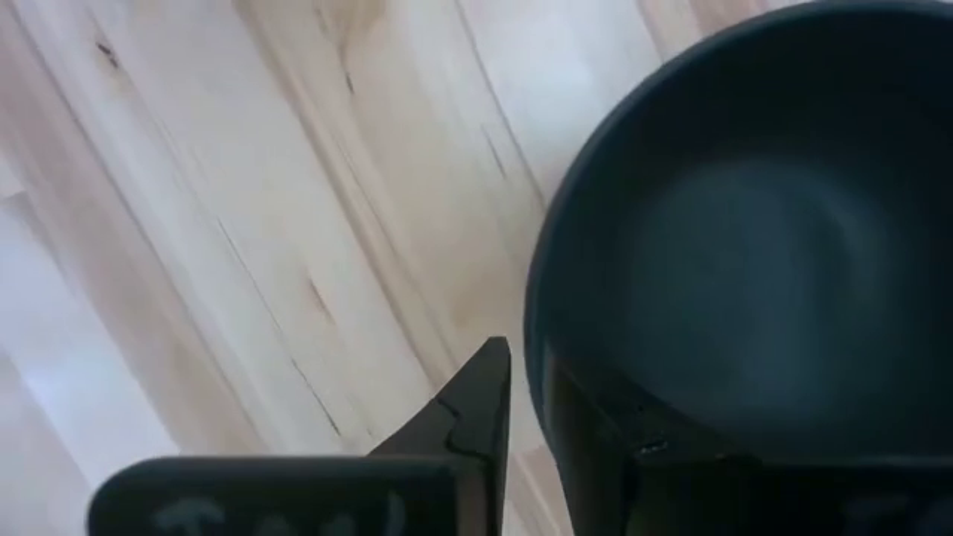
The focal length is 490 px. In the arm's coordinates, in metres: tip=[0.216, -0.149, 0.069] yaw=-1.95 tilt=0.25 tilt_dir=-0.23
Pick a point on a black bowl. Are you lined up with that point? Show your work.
Black bowl: pixel (746, 255)
Where the gripper would land: (513, 294)
Offset right in the image: about 0.083 m
Offset up in the image: about 0.017 m
Image right, in the arm's axes = (cos(yaw), sin(yaw)) = (cos(-1.95), sin(-1.95)) = (-0.370, -0.929)
Image up, in the arm's axes = (-sin(yaw), cos(yaw)) = (0.929, -0.370)
Move = offset right * image right + offset up * image up = 0.083 * (-0.370, -0.929) + 0.017 * (0.929, -0.370) = (-0.015, -0.083) m
Target = tip + move = (0.216, -0.149) + (-0.015, -0.083) = (0.201, -0.232) m
Length of the move = sqrt((-0.015)^2 + (-0.083)^2) = 0.084 m
Lined up (within 0.02 m)? 0.084 >= 0.02, so no
